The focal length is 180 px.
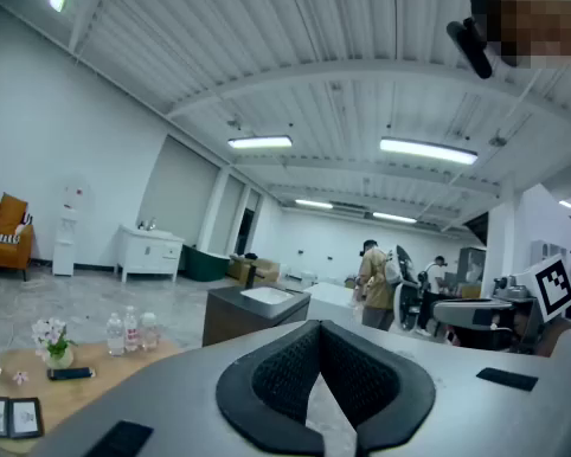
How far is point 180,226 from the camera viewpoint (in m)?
3.735

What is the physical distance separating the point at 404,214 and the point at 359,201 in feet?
4.437

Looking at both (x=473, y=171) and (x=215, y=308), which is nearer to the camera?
(x=215, y=308)

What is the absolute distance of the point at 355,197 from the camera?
180.76 inches

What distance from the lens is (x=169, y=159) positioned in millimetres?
3217

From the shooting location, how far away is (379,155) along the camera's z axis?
262.6 centimetres

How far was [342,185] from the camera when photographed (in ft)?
14.104

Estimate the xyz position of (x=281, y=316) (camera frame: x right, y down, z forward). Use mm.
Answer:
(-35, 525, 1003)

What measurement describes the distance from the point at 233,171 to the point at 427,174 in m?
4.463

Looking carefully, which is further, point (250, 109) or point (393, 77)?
point (250, 109)

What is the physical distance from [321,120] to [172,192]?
312.8 centimetres

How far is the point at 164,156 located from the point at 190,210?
126.3 cm

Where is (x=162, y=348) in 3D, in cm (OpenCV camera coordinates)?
(-68.2, 63.0, 77.7)

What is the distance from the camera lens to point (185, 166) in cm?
356.9

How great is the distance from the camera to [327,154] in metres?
3.138

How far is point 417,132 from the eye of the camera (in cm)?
179.3

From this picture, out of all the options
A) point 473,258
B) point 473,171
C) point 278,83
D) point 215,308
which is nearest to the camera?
point 215,308

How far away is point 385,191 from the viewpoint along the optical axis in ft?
12.701

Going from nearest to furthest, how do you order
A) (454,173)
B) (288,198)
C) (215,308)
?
(215,308), (454,173), (288,198)

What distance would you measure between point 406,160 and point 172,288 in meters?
4.483

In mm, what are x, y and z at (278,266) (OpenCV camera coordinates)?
(-183, 1016, 4678)

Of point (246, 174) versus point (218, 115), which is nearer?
point (218, 115)

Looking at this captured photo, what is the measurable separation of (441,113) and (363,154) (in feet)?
4.830
